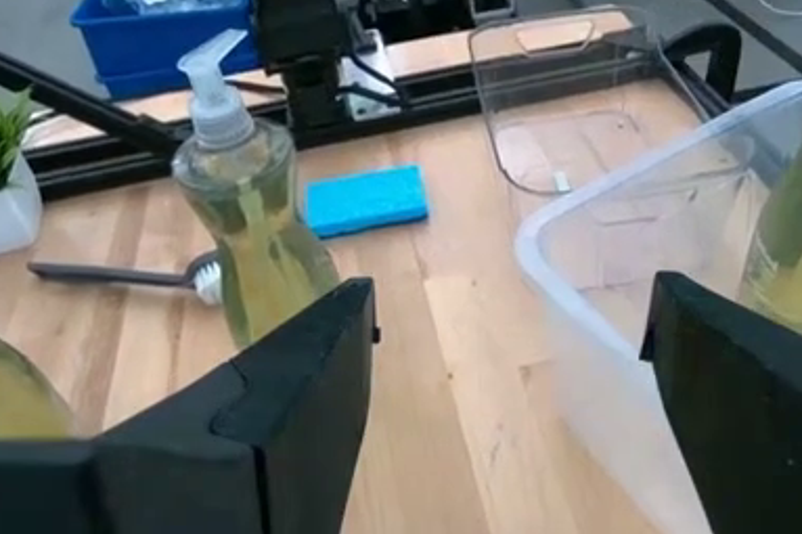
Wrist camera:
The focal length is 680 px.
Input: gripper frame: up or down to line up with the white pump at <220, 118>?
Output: down
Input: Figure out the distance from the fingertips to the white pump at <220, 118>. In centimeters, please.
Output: 25.0
